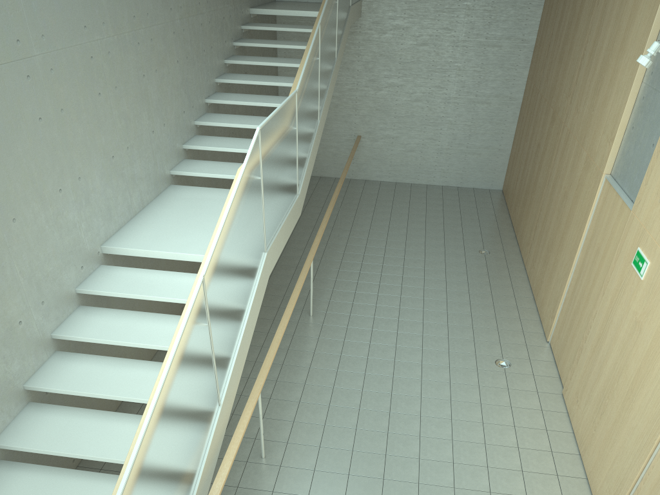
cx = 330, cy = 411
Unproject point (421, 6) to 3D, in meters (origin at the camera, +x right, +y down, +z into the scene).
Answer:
(1.62, -7.14, 9.66)

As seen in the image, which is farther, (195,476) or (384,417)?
(384,417)

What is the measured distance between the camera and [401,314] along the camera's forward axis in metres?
7.36

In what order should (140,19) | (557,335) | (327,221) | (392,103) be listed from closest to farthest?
(140,19)
(557,335)
(327,221)
(392,103)

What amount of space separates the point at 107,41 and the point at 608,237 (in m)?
4.93

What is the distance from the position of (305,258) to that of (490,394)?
4.02 m

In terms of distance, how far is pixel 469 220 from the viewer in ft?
33.0

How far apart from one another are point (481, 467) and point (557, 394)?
161 cm

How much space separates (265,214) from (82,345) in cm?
201

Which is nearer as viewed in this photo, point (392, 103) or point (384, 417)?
point (384, 417)

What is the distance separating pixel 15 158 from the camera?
3.81 metres

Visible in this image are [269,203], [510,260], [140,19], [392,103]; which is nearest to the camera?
[269,203]

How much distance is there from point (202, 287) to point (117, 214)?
8.33 ft

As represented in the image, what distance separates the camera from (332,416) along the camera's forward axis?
570 cm

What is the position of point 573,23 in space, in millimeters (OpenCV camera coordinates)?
(3286, -5239, 7396)

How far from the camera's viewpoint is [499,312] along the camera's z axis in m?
7.48

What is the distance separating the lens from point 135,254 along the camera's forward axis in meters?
5.04

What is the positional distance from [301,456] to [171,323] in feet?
5.60

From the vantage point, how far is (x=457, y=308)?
7526 millimetres

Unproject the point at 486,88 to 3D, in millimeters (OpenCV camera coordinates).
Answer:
(2940, -6071, 10299)

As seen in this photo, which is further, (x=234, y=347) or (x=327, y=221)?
(x=327, y=221)

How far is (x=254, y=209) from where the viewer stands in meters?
4.36

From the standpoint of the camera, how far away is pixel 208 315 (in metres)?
3.53
